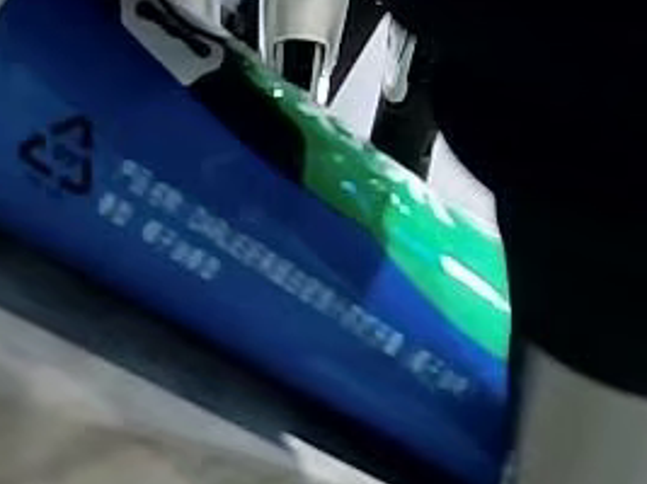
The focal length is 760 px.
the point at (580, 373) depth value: 74 millimeters
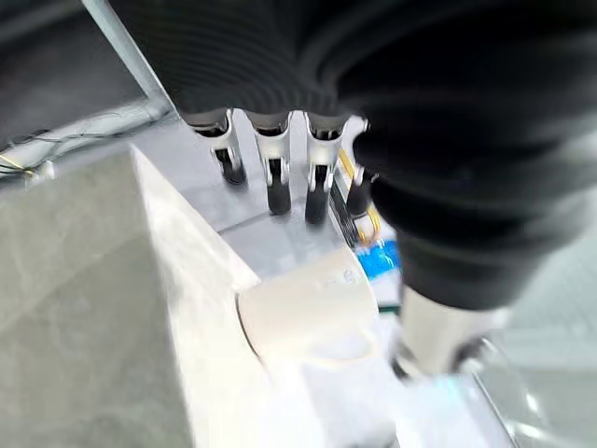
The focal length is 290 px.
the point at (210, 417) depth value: 155 millimeters
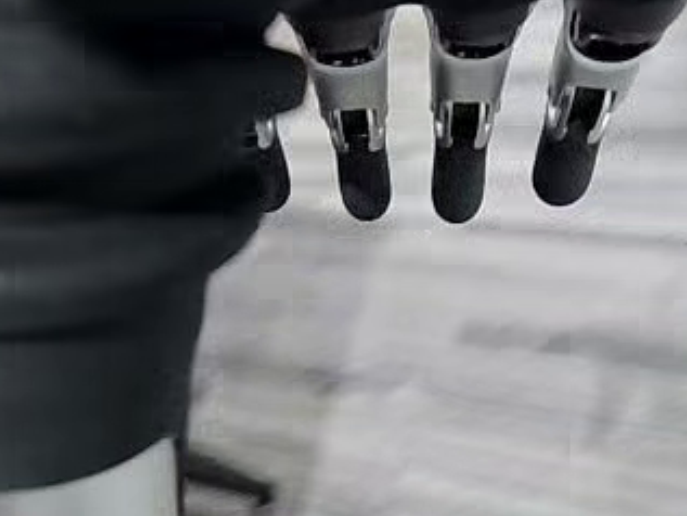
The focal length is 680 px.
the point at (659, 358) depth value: 608 millimeters
